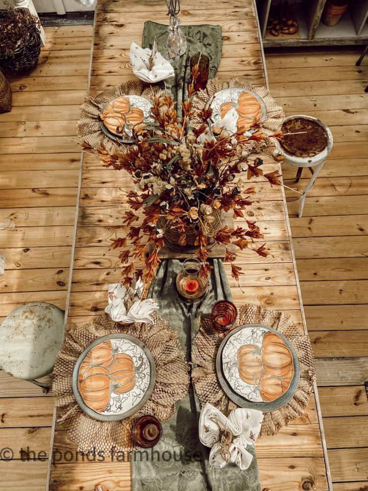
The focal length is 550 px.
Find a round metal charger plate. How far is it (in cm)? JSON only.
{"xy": [244, 400], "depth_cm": 192.4}
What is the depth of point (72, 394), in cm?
196.0
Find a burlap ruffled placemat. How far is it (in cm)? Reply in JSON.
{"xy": [153, 405], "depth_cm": 192.7}
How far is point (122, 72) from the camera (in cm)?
276.9
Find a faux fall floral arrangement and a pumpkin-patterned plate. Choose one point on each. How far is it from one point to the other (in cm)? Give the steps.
Faux fall floral arrangement: at (186, 186), depth ≈ 177.8 cm
Pumpkin-patterned plate: at (114, 377), depth ≈ 194.9 cm
Gap in the image plane ≈ 70.5 cm
Depth gap = 194.9 - 177.8 = 17.1 cm
Distance = √(gap in the image plane² + depth gap²) = √(70.5² + 17.1²) = 72.5 cm
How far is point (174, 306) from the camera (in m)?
2.125
